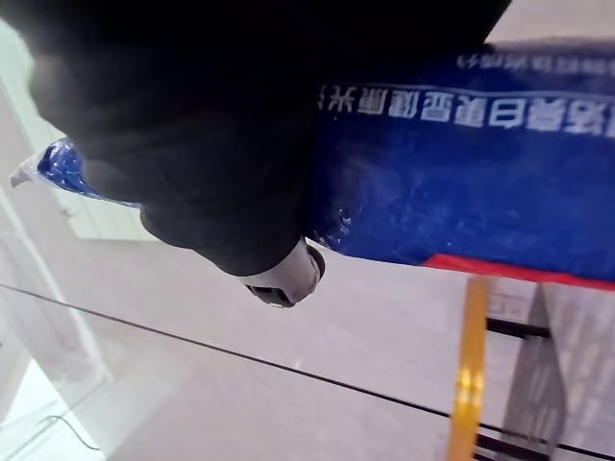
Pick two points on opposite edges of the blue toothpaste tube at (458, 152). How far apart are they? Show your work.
Actual span: about 4.8 cm
Edge pixels: (458, 55), (458, 269)
Span in pixels = 269 - 55 = 214 px
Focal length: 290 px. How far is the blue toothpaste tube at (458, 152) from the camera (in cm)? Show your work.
Distance = focal length * actual span / span in pixels = 290 * 4.8 / 214 = 6.5 cm
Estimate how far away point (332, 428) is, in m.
0.419
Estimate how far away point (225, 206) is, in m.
0.060
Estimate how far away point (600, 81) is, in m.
0.052
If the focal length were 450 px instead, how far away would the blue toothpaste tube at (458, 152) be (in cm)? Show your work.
Distance = focal length * actual span / span in pixels = 450 * 4.8 / 214 = 10.1 cm
